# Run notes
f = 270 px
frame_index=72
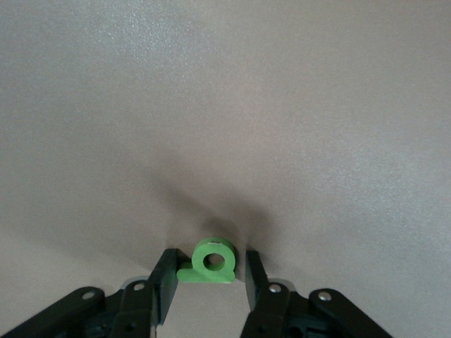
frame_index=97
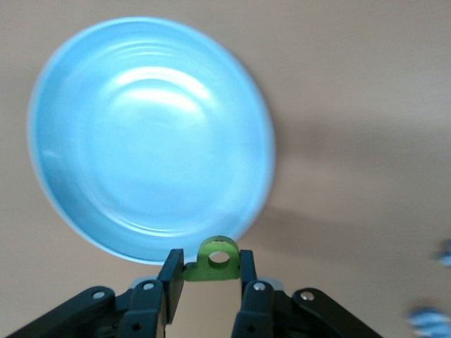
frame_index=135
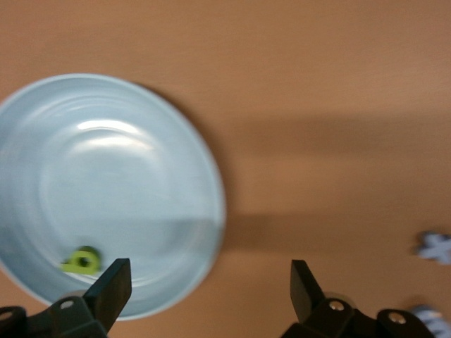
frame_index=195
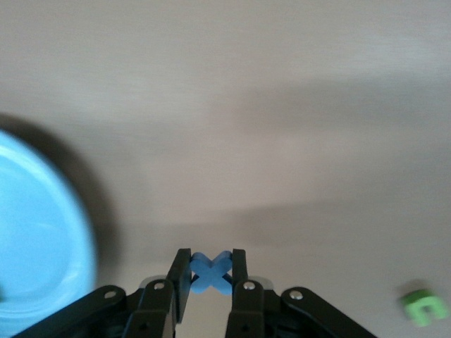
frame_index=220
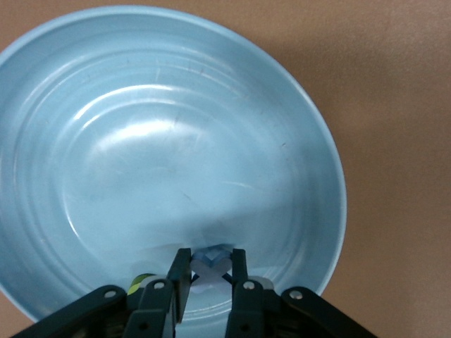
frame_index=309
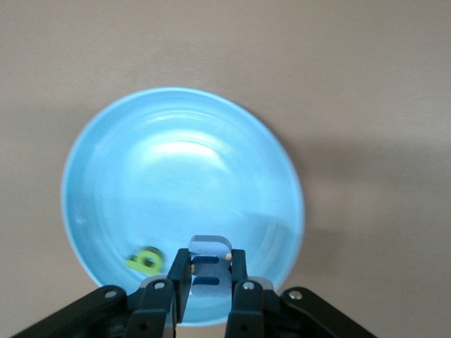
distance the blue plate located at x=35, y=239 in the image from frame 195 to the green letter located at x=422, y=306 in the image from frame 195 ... 30.8 centimeters.
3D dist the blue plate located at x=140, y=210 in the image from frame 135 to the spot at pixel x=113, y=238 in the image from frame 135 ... 3.7 centimeters.
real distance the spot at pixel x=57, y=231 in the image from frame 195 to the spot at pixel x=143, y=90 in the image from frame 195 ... 13.2 centimeters.
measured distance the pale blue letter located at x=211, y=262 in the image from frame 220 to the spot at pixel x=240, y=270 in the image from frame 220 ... 2.5 centimeters.
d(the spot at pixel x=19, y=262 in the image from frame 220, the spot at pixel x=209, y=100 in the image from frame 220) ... 14.8 centimeters.
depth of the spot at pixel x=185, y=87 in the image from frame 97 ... 21.9 centimeters.
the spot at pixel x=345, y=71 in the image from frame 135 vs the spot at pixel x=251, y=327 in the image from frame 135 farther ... The spot at pixel x=251, y=327 in the image from frame 135.
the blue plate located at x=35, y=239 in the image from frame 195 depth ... 21.8 centimeters.
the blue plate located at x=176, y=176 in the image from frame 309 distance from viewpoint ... 23.5 centimeters.
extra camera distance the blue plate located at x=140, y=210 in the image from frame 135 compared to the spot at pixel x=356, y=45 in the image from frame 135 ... 3.0 centimeters.
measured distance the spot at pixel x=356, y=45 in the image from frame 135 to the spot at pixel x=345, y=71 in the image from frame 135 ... 1.9 centimeters.
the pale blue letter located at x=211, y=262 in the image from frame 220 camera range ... 15.5 centimeters.
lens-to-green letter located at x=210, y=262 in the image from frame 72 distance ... 15.4 centimeters.
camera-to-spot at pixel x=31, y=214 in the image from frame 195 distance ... 21.3 centimeters.
